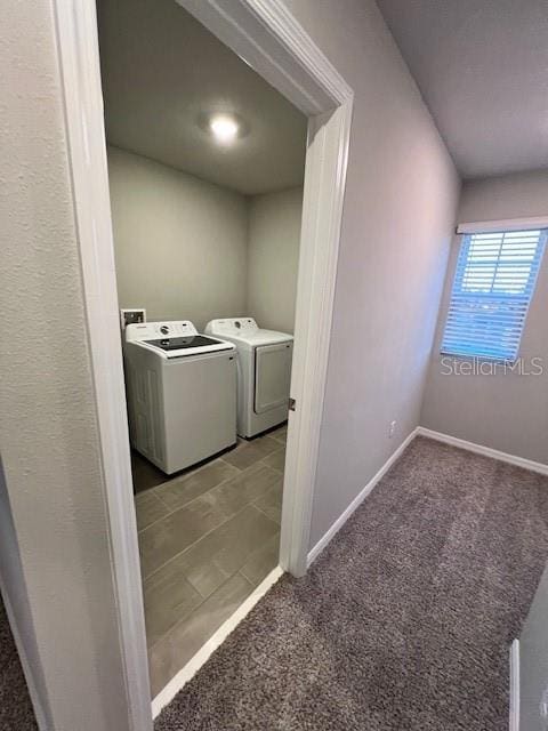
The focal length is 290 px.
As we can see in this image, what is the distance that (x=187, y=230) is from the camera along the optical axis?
8.76 ft

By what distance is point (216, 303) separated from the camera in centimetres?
309

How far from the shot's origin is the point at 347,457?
166cm

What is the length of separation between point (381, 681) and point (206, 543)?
96 centimetres

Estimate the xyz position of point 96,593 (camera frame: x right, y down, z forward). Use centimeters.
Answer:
(-40, 51, 65)

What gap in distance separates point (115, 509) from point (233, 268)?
2903mm

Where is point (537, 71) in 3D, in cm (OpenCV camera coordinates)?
(115, -128, 126)

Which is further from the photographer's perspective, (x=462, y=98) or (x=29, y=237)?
(x=462, y=98)

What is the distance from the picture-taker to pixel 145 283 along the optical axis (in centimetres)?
247

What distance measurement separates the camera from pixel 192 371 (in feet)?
6.79

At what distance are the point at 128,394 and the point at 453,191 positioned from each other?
10.1 ft

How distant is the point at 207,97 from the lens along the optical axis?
1485mm

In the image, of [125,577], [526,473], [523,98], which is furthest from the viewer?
[526,473]

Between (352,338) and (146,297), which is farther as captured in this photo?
(146,297)

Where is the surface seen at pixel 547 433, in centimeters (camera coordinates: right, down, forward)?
(225, 56, 238)

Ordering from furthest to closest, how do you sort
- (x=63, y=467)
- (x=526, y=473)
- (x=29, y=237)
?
(x=526, y=473) > (x=63, y=467) > (x=29, y=237)

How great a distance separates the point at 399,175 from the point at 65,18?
1.45 meters

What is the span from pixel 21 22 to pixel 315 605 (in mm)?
1880

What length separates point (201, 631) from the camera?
1.20m

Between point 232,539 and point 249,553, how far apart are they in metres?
0.13

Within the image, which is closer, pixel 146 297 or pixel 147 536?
pixel 147 536

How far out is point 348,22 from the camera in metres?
0.94

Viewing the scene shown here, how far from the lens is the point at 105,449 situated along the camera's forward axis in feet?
1.93
